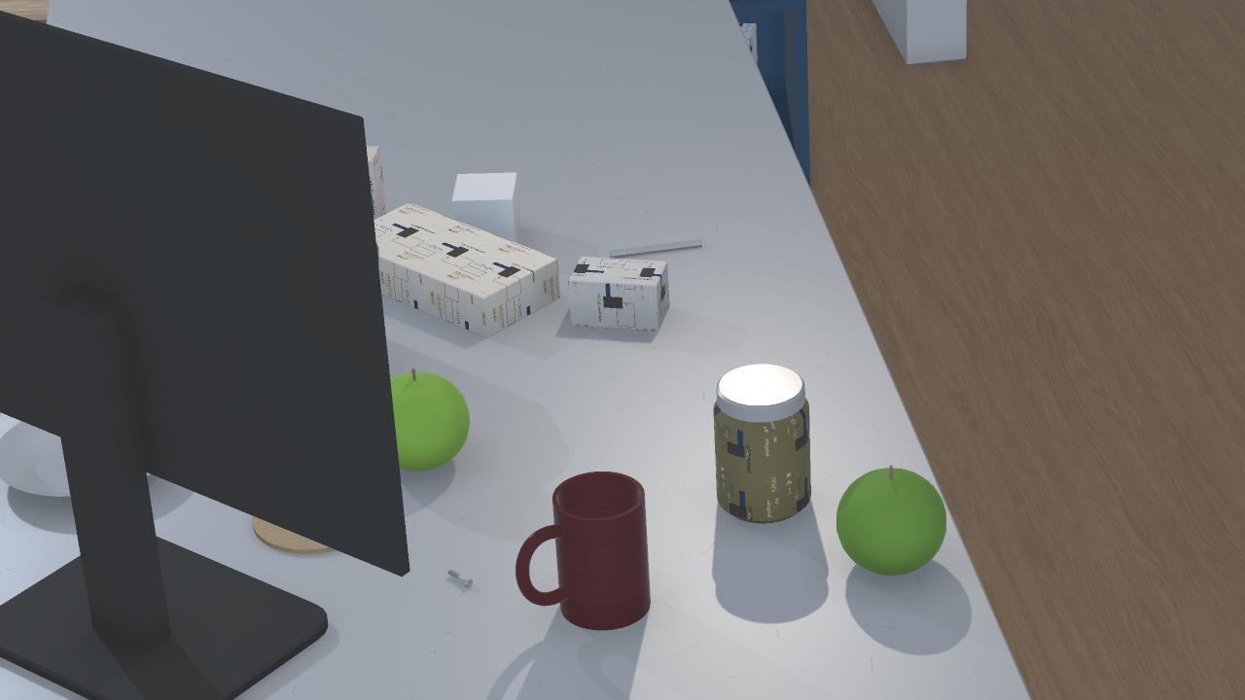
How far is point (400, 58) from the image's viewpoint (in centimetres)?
297.2

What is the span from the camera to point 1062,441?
355.7 centimetres

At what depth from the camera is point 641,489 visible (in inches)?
80.19

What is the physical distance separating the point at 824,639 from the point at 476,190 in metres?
0.697

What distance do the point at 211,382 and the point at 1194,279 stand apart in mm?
2275

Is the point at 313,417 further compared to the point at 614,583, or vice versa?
the point at 614,583

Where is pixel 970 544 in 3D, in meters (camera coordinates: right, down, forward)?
(0.408, 0.229, 3.365)

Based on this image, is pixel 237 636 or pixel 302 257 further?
pixel 237 636

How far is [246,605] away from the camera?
208.3 centimetres

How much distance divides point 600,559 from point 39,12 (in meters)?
3.161

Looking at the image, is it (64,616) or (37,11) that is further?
(37,11)

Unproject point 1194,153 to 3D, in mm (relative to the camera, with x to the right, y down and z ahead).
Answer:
(850, -292, 4254)

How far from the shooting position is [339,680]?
201.2 centimetres

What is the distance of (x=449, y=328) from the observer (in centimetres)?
245.6

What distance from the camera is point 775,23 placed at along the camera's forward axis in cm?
443.6

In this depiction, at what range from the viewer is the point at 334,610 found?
2.089 meters

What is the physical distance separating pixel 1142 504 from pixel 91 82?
6.191 ft

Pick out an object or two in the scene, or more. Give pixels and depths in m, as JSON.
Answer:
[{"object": "jar", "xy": [762, 443], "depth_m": 2.121}, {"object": "mug", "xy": [594, 552], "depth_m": 2.017}]
